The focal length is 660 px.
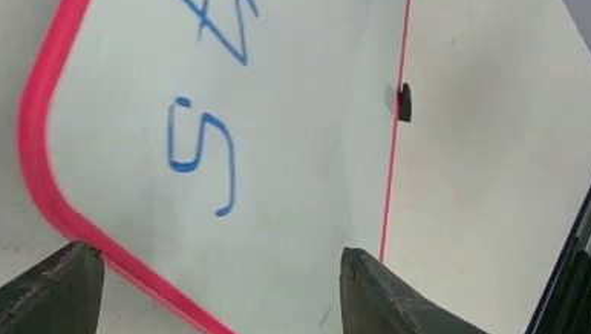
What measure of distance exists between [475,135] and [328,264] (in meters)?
0.302

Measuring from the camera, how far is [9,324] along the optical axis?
9.2 centimetres

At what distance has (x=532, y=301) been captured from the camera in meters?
0.605

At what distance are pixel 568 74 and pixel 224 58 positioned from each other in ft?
1.958

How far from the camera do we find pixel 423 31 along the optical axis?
57.9cm

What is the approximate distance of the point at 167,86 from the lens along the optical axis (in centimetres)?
20.0

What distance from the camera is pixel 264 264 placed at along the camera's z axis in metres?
0.268

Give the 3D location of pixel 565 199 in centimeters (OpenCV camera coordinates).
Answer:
(26.7, 3.3, 68.1)

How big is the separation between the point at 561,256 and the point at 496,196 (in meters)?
0.111

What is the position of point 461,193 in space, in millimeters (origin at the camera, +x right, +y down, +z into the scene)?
(138, 23, 568)

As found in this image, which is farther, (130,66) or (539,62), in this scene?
(539,62)

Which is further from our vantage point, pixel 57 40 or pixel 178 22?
pixel 178 22

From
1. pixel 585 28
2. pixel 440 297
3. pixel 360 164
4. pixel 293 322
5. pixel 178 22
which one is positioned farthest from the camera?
pixel 585 28

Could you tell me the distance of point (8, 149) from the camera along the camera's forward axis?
324 millimetres

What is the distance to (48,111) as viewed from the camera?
0.494 ft

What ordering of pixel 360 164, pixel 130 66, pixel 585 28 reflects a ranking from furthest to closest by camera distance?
pixel 585 28 → pixel 360 164 → pixel 130 66

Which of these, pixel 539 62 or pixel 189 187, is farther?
pixel 539 62

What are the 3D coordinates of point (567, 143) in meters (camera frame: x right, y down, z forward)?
(0.277, -0.024, 0.704)

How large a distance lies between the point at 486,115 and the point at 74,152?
0.510m

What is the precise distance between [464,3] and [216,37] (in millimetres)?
449

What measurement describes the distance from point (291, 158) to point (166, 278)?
112 mm

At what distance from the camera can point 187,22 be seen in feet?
0.693

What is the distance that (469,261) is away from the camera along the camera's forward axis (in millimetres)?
556
